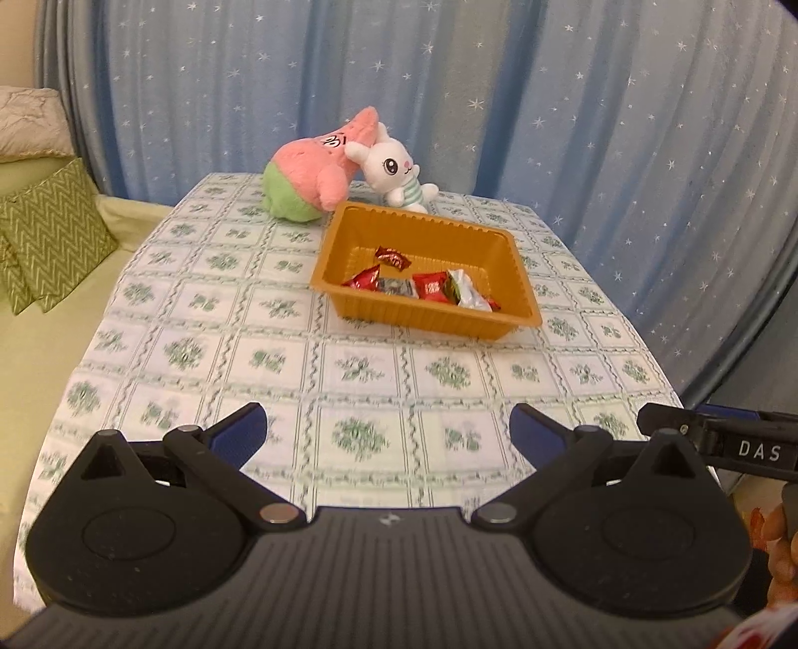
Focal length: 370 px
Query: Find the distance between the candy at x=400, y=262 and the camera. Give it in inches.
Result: Roughly 21.1 inches.
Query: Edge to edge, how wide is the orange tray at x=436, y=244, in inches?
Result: Roughly 10.6 inches.
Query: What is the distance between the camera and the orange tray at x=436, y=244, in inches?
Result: Roughly 22.1 inches.
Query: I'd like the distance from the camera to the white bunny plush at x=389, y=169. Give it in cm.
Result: Roughly 59.1 centimeters.
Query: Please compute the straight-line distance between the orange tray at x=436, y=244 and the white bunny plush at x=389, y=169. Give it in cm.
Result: Roughly 15.6 centimeters.
